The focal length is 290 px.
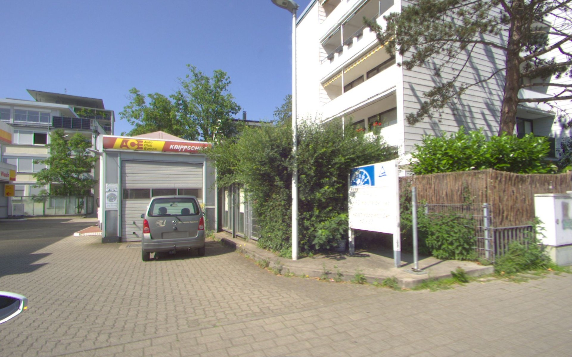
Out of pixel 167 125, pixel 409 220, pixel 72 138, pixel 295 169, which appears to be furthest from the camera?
pixel 167 125

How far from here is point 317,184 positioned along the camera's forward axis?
6.68 m

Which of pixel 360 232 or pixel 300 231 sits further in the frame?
pixel 360 232

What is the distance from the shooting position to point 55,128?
31.8 m

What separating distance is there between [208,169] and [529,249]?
10.6 meters

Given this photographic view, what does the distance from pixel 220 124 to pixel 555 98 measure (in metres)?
33.5

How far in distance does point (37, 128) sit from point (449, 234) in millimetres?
39655

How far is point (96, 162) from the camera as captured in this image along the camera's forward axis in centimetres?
3354

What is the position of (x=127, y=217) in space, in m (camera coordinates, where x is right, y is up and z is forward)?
(-6.05, -1.24, 11.15)

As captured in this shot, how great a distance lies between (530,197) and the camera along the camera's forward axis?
603 cm

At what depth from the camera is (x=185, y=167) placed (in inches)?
476

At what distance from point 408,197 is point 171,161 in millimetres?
9035

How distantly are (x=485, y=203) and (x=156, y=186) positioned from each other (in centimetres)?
1077

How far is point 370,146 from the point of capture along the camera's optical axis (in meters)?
6.73

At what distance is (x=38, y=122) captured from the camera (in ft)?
109

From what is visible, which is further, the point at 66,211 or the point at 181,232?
the point at 66,211

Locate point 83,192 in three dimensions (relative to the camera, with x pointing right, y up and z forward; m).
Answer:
(-20.03, -0.82, 28.82)

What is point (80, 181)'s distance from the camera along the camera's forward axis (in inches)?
1147

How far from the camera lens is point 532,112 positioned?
16.7 m

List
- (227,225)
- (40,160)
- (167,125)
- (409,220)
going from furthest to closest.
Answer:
(167,125) > (40,160) > (227,225) > (409,220)

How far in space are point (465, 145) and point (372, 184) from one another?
7.82ft

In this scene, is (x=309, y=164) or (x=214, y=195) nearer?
(x=309, y=164)

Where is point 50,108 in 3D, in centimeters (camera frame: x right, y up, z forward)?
(-2717, 840, 3366)
